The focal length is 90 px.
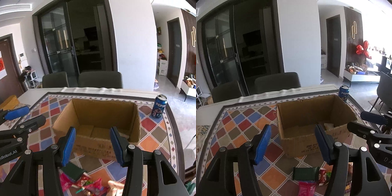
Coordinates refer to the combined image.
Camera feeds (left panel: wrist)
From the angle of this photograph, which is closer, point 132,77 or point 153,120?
point 153,120

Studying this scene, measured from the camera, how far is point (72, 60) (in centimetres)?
154.4

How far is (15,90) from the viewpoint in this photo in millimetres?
1646

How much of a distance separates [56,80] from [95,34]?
2.855 metres

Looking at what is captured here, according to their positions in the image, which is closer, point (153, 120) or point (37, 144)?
point (37, 144)

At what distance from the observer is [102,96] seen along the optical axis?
2.030ft

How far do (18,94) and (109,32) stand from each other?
245.1 centimetres

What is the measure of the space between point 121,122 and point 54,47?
6.158 feet

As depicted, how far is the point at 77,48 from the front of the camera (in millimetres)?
3277

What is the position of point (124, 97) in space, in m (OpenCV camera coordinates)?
(0.174, -0.009, 0.588)

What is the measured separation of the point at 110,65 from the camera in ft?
4.990

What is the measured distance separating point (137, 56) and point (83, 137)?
1311 mm

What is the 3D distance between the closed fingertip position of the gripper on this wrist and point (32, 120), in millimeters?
92

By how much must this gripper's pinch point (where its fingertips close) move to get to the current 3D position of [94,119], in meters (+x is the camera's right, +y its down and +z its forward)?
(-0.008, 0.040, 0.241)

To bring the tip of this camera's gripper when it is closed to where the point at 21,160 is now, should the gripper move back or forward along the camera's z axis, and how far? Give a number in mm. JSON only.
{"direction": "back", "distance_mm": 84}

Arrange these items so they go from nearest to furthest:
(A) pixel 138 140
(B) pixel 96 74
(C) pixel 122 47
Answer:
(A) pixel 138 140 → (B) pixel 96 74 → (C) pixel 122 47

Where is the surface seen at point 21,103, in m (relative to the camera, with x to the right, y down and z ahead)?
(-0.747, 0.045, 0.686)

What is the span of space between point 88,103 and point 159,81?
2927 mm

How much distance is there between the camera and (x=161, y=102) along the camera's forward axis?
34.4 cm

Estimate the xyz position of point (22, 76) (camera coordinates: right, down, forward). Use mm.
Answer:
(-1793, -547, 1661)

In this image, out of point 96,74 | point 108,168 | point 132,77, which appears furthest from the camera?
point 132,77

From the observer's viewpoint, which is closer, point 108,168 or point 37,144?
point 108,168

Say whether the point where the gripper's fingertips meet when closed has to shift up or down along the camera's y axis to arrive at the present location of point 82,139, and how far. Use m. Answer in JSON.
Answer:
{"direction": "down", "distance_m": 0.057}

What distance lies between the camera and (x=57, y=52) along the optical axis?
5.086 feet

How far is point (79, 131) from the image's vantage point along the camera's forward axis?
381mm

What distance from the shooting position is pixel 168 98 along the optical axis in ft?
5.503

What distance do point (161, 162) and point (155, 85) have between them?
2.013 meters
